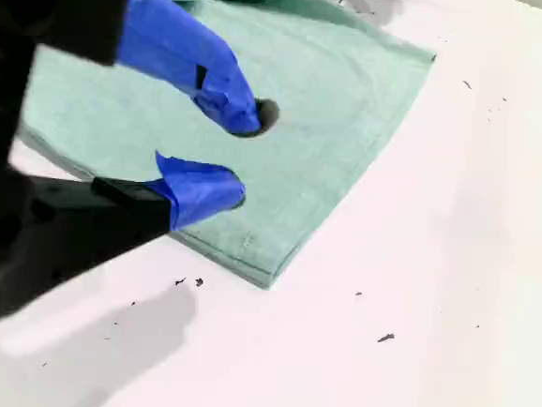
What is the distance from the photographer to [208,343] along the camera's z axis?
140 millimetres

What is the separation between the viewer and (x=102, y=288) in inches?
5.74

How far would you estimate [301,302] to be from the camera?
15.6 centimetres

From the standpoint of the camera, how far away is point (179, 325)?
0.465ft

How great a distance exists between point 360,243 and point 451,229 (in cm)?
5.1

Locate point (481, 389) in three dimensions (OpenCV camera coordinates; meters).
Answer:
(0.075, 0.072, 0.146)

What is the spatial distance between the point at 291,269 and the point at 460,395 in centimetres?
7.5

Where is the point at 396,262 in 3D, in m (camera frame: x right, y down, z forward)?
(0.055, 0.028, 0.177)

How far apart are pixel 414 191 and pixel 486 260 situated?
0.048 m

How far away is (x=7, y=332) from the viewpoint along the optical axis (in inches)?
5.18

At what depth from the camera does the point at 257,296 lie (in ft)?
0.504

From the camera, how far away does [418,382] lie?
144 millimetres

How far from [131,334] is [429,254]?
0.418 feet

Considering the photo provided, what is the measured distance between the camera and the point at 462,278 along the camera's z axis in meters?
0.178

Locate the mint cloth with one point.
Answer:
(337, 98)
